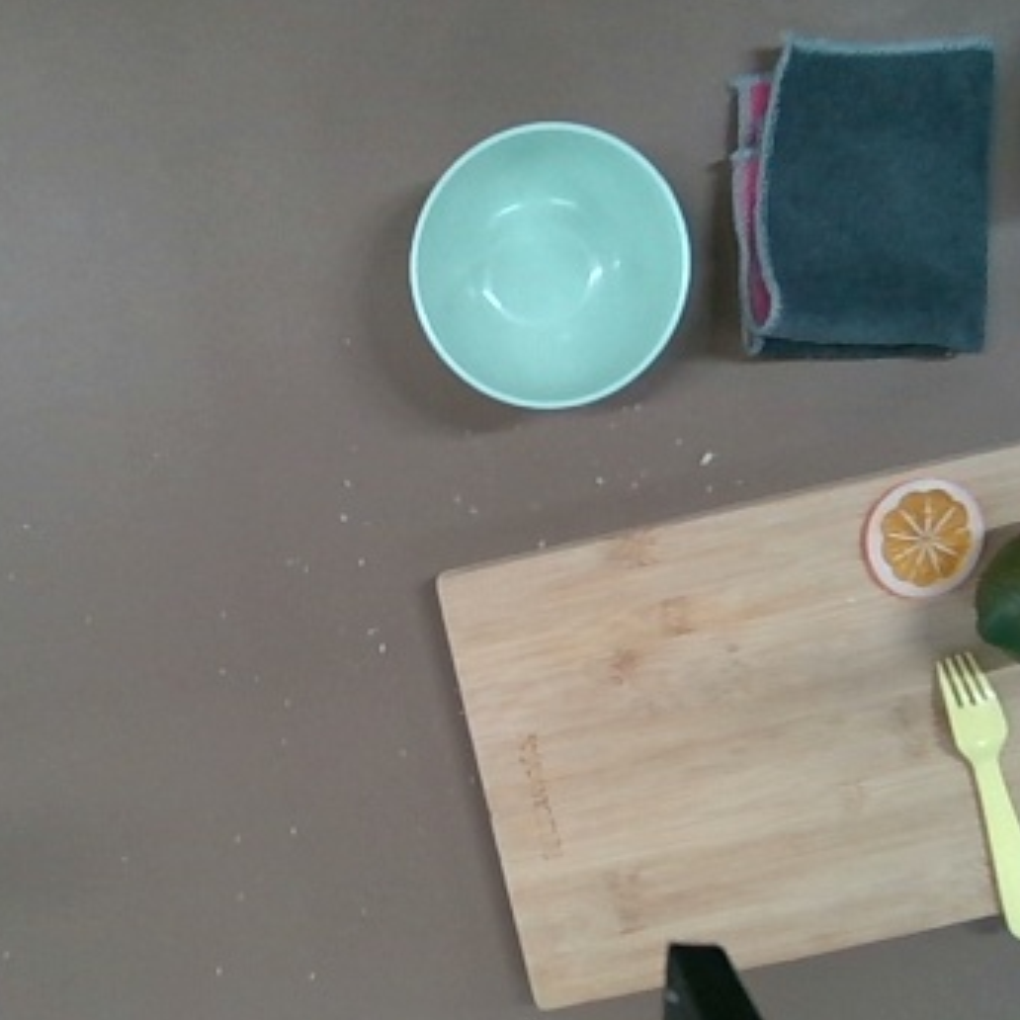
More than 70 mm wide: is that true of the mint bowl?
yes
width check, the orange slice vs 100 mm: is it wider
no
